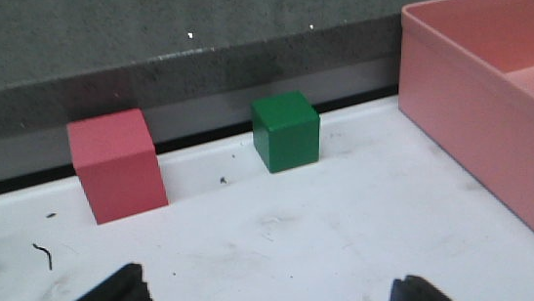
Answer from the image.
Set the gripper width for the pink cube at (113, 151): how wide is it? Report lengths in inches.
2.3 inches
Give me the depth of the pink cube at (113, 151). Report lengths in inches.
14.4 inches
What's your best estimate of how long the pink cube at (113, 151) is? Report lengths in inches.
3.3 inches
